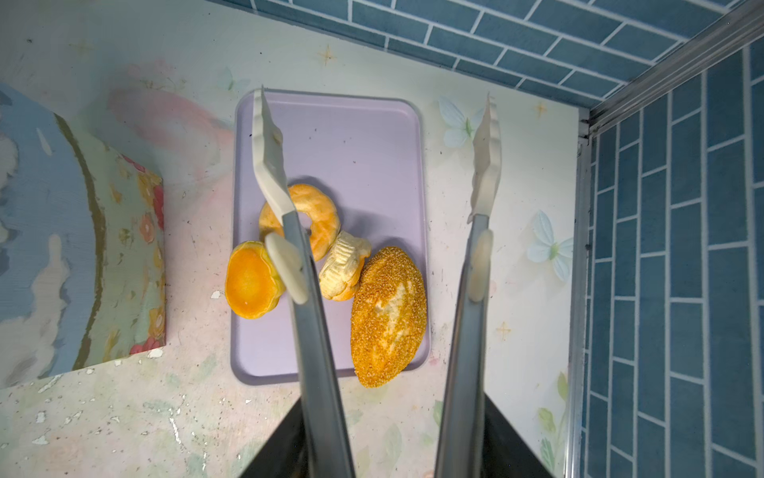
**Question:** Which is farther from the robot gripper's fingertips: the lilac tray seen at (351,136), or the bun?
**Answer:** lilac tray

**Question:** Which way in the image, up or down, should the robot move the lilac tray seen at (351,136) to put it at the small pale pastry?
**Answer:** down

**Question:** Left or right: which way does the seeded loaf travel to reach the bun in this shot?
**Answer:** left

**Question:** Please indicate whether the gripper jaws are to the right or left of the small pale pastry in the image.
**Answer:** right

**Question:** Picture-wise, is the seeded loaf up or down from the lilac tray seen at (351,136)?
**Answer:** down

